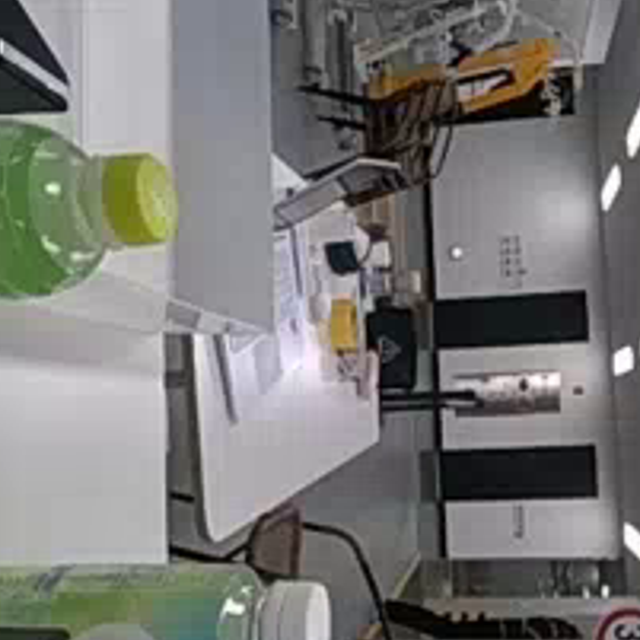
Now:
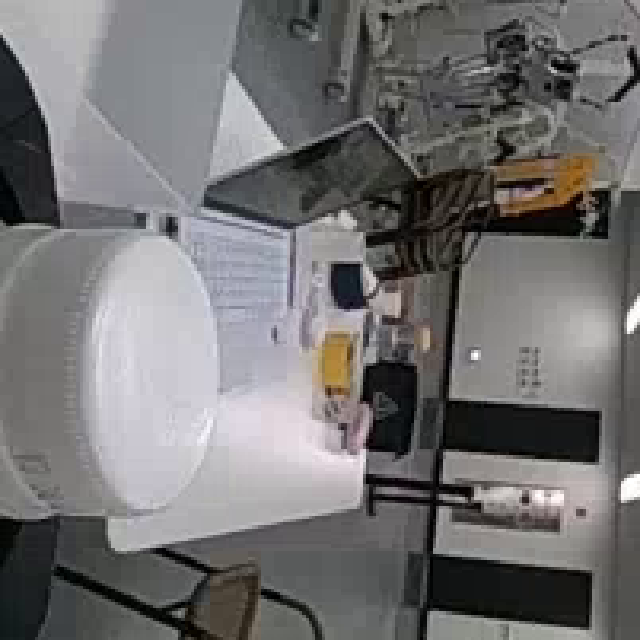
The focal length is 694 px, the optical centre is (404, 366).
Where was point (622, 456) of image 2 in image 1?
[612, 331]
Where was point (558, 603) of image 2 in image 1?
[566, 477]
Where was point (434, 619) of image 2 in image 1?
[452, 509]
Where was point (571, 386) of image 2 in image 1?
[554, 269]
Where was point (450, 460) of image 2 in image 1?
[446, 358]
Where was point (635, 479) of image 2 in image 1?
[626, 351]
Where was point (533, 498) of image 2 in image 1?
[530, 383]
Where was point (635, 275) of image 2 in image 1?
[605, 151]
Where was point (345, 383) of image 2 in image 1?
[353, 343]
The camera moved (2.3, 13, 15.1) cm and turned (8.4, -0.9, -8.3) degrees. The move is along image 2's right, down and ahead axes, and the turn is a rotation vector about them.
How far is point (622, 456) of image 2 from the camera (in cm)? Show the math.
Same point in image 1: (612, 331)
Lens distortion: small
Corrected for the turn = (612, 331) rotated by (-8.4, 0.9, 8.3) degrees = (621, 464)
Parallax in y = 464 - 456 = 8 px, too small to triangulate
Depth by eye: about 844.1 cm
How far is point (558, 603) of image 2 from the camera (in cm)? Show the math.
Same point in image 1: (566, 477)
Lens distortion: small
Corrected for the turn = (566, 477) rotated by (-8.4, 0.9, 8.3) degrees = (558, 609)
Parallax in y = 609 - 603 = 6 px, too small to triangulate
Depth by eye: about 834.6 cm
